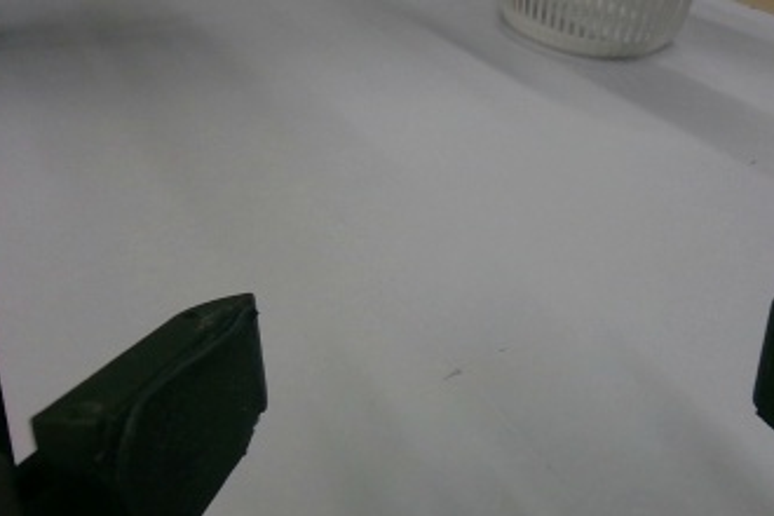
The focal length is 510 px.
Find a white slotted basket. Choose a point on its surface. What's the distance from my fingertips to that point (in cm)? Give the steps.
Where the fingertips would meet: at (505, 320), depth ≈ 11.2 cm
White slotted basket: at (596, 29), depth ≈ 31.1 cm
Ahead = object depth - fingertip depth = 31.1 - 11.2 = 19.9 cm
Right of the fingertips ≈ 7.2 cm
Down from the fingertips ≈ -16.4 cm
Total distance = √(ahead² + right² + down²) = √(19.9² + 7.2² + (-16.4)²) = 26.8 cm
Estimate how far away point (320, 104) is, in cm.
28.1
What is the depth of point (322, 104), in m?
0.280
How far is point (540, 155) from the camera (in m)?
0.252
